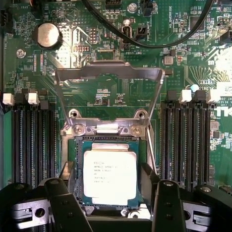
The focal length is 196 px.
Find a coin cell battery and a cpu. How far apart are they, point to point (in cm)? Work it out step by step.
Coin cell battery: pixel (47, 35), depth: about 16.1 cm
Cpu: pixel (109, 177), depth: about 15.5 cm
Gap across the image: about 12.7 cm
Depth gap = 16.1 - 15.5 = 0.6 cm
Straight-line distance = sqrt(gap across the image^2 + depth gap^2) = sqrt(12.7^2 + 0.6^2) = 12.7 cm
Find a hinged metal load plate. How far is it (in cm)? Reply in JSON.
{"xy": [108, 73], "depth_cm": 10.4}
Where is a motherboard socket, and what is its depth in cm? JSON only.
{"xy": [106, 135], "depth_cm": 15.9}
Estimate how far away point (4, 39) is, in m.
0.169
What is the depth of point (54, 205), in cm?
8.0
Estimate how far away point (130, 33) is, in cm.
14.8
